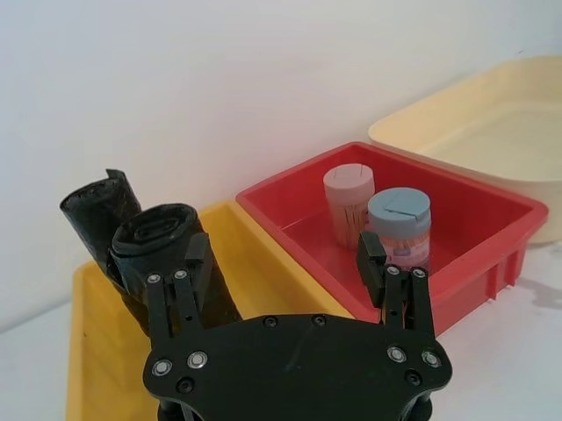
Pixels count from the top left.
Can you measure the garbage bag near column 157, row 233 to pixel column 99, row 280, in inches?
approx. 8.7 inches

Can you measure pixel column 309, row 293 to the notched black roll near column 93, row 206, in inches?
approx. 6.3 inches

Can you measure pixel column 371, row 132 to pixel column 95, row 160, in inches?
approx. 13.0 inches

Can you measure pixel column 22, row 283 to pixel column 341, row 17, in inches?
approx. 20.4 inches

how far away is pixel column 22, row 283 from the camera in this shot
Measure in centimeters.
approx. 40.1 centimeters

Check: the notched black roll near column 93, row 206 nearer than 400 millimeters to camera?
yes

